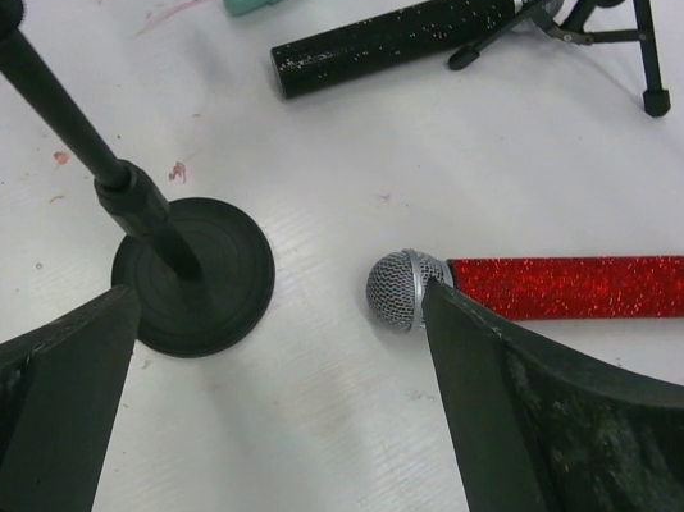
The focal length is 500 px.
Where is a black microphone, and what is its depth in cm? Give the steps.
Pixel: (350, 53)
Opposite edges: (412, 7), (428, 54)
Size in the image = sqrt((428 - 412)^2 + (54 - 7)^2) = 50 px
Physical size: about 3.7 cm
Depth = focal length * physical size / size in the image = 500 * 3.7 / 50 = 37.0 cm
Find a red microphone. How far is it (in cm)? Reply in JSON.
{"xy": [574, 287], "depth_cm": 29.9}
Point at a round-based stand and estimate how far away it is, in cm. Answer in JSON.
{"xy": [190, 319], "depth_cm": 32.6}
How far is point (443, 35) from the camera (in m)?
0.38
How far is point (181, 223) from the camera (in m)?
0.35
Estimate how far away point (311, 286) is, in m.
0.34
